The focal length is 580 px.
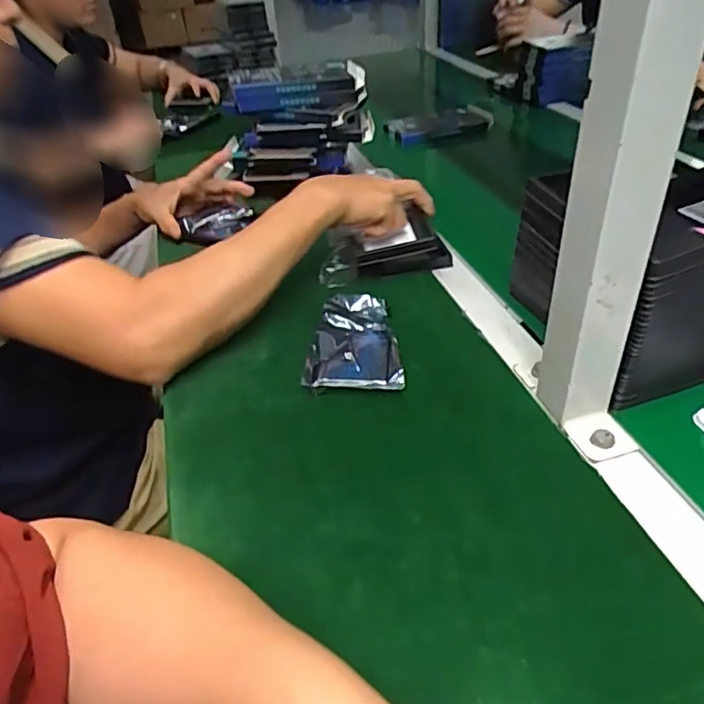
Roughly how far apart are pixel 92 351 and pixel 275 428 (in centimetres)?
16.6

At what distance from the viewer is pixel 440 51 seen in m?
1.676

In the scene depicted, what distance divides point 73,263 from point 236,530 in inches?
10.05

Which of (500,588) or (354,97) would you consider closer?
(500,588)

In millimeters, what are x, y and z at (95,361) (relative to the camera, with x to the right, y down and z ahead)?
(-214, 8, 487)

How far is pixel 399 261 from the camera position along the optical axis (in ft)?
2.089

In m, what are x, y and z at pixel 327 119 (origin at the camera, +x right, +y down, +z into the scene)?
(-0.034, -0.318, 0.800)

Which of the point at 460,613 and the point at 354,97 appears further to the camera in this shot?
the point at 354,97

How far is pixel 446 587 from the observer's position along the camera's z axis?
1.148 ft

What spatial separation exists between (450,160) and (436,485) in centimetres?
85.8

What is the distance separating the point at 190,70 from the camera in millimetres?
1370

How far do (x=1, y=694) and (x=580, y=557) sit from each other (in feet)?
1.038

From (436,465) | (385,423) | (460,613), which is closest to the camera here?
(460,613)

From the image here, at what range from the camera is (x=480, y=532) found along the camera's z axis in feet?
1.252

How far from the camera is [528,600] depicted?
34.5cm

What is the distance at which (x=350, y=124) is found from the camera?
0.845 meters

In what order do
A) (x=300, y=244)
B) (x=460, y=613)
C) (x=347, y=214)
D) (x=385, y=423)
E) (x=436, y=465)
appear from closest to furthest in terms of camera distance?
1. (x=460, y=613)
2. (x=436, y=465)
3. (x=385, y=423)
4. (x=300, y=244)
5. (x=347, y=214)

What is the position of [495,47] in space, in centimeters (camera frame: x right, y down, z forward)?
(39.5, -83.9, 160.7)

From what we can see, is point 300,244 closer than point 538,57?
Yes

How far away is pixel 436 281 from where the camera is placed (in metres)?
0.651

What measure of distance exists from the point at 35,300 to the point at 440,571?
363 millimetres

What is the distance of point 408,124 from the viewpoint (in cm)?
108.1

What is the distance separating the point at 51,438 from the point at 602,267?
612 millimetres
